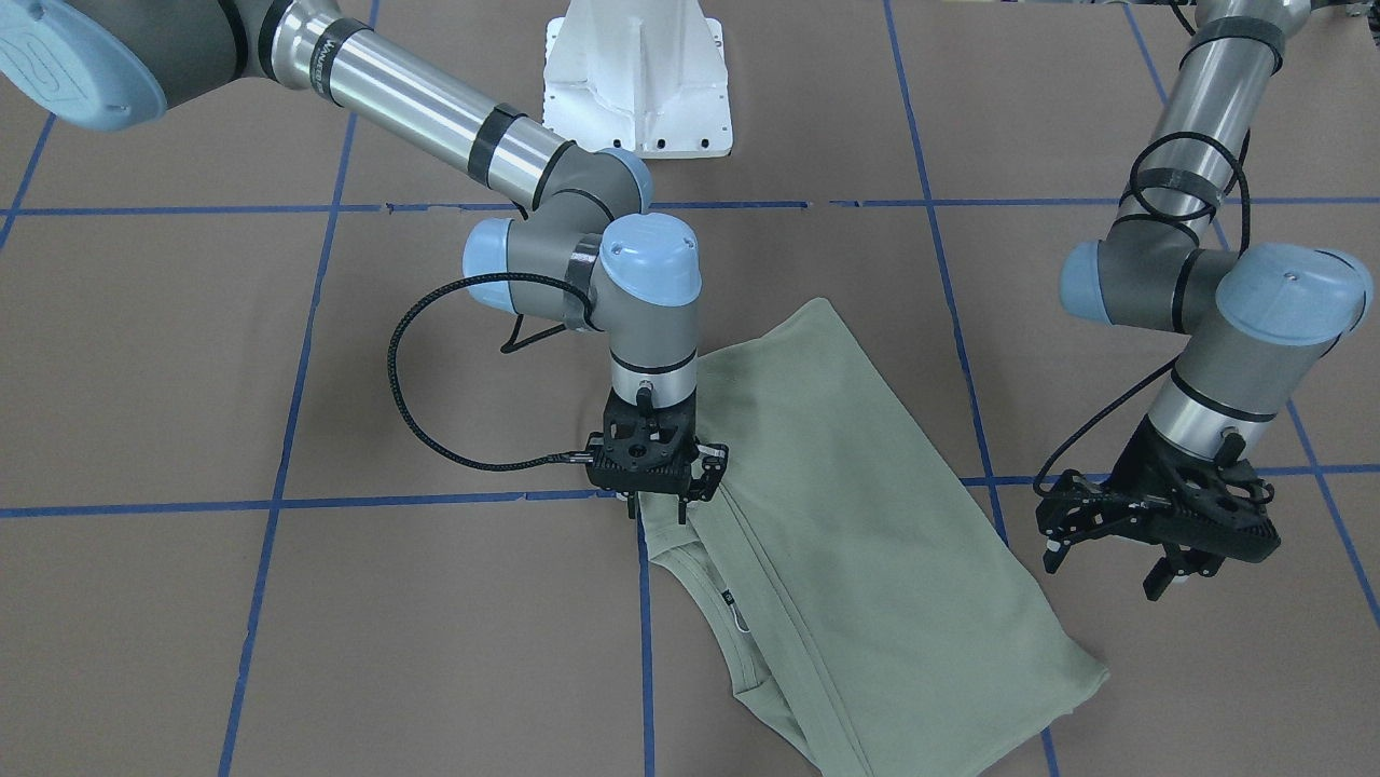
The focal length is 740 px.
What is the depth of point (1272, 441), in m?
0.892
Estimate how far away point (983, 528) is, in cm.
81.7
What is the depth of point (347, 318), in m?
0.912
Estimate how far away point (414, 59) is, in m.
0.688
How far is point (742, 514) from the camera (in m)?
0.818
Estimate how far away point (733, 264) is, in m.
0.967
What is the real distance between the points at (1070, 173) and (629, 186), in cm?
71.1
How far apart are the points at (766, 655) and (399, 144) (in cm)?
81.7
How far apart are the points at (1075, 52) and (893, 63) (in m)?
0.293
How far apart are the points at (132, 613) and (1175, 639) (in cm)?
108.5
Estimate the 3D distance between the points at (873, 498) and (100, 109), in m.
0.787
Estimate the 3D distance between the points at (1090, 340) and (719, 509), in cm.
52.9
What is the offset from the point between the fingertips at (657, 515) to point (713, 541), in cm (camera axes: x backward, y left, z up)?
-1.6, -6.0, -3.1
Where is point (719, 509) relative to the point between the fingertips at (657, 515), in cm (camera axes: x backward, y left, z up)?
-3.1, -6.7, 0.1
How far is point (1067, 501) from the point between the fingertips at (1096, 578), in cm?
10.7
